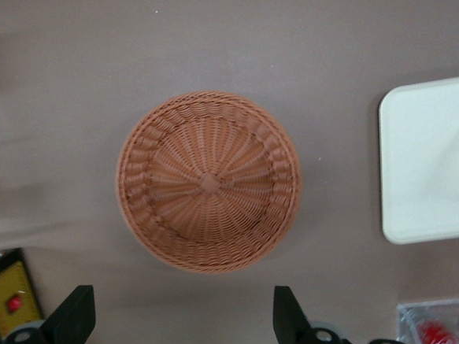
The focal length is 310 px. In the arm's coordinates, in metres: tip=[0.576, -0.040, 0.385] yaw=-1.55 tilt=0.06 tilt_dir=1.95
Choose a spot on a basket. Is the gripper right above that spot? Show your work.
Basket: pixel (209, 181)
Spot straight below the gripper: (213, 183)
Offset right in the image ≈ -0.007 m
Offset up in the image ≈ 0.004 m
Image right, in the arm's axes = (cos(yaw), sin(yaw)) = (cos(-1.55), sin(-1.55)) = (0.021, -1.000)
Image up, in the arm's axes = (-sin(yaw), cos(yaw)) = (1.000, 0.021)
Move = offset right × image right + offset up × image up = -0.007 × (0.021, -1.000) + 0.004 × (1.000, 0.021) = (0.004, 0.007) m
New position = tip + move = (0.576, -0.040) + (0.004, 0.007) = (0.580, -0.033) m
Length of the move = √(0.004² + 0.007²) = 0.008 m
Lined up (within 0.02 m)? 0.008 < 0.02, so yes
